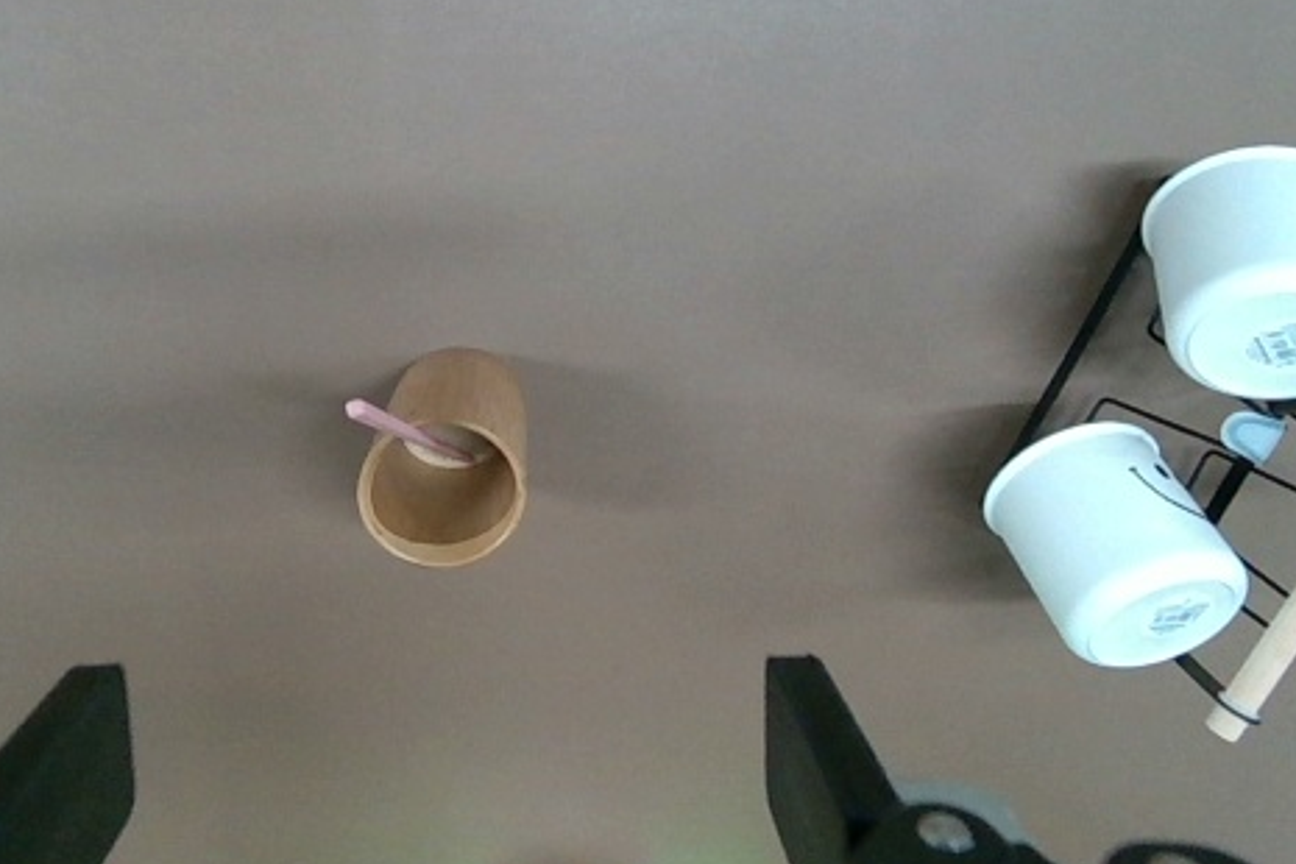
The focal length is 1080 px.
(1) What would you say the width of the cup at (1135, 578) is?
[A] 1.7 inches
[B] 3.3 inches
Solution: B
(2) How far does the camera sit from the cup at (1135, 578)?
[A] 19.1 inches
[B] 8.9 inches
Solution: A
